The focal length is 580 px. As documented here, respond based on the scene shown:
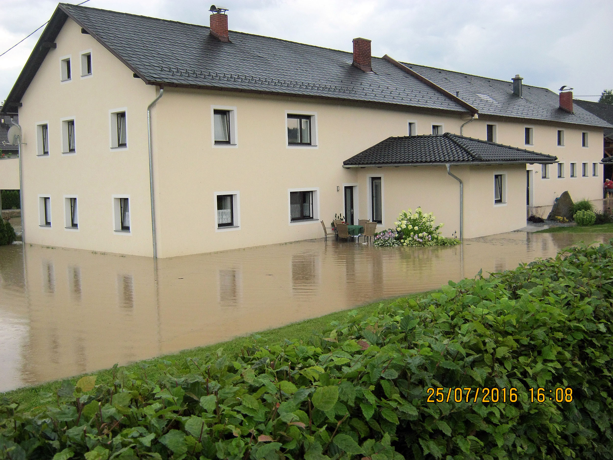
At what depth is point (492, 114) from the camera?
29359 mm

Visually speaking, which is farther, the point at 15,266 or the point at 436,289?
the point at 15,266

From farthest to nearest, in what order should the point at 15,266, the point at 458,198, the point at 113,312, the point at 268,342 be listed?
1. the point at 458,198
2. the point at 15,266
3. the point at 113,312
4. the point at 268,342

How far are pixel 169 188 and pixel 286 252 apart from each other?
3.96 meters

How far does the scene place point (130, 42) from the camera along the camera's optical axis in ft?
59.1

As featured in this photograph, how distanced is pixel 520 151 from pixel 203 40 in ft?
41.3

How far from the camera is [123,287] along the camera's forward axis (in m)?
13.1

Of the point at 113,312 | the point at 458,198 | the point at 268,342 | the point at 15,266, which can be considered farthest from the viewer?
the point at 458,198

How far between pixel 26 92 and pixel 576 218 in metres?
22.7

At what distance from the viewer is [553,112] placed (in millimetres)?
35875

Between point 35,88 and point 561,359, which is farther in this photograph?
point 35,88

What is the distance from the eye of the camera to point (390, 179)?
21828mm

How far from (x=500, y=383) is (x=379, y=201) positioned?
1971 cm

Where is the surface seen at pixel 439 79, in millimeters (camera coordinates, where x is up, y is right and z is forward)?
(8034, 7123, 31266)

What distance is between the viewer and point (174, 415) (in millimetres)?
2439

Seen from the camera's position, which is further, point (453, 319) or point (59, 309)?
point (59, 309)

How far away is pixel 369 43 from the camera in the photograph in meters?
27.3

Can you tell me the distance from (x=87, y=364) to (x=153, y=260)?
31.5ft

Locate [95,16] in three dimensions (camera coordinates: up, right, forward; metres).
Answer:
(6.96, -6.88, 19.09)

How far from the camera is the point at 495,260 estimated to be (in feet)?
49.8

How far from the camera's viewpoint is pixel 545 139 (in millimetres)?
34531

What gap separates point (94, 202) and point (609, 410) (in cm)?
1819

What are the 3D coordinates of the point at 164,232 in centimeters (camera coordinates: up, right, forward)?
(-8, -410, 1689)
